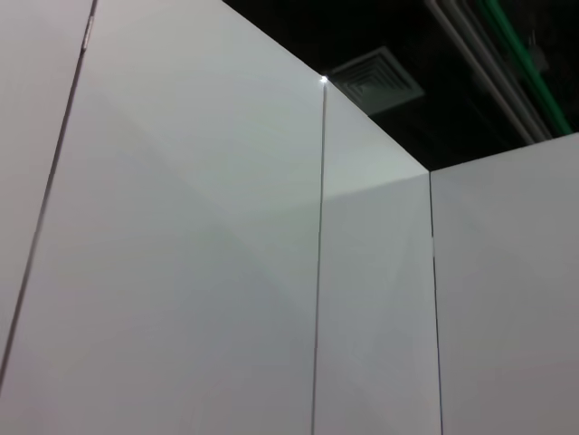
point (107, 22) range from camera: 0.612 m
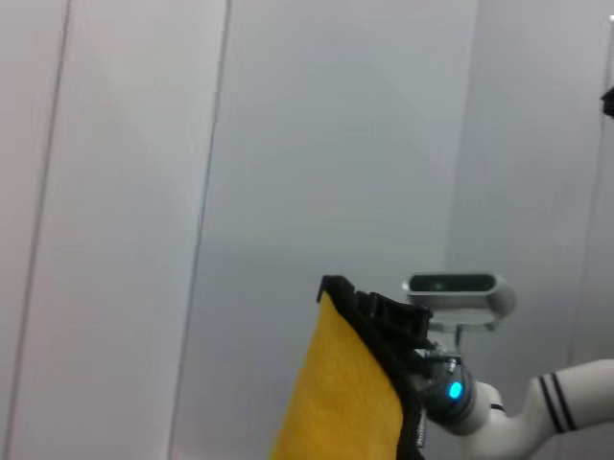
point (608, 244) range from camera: 0.876 m
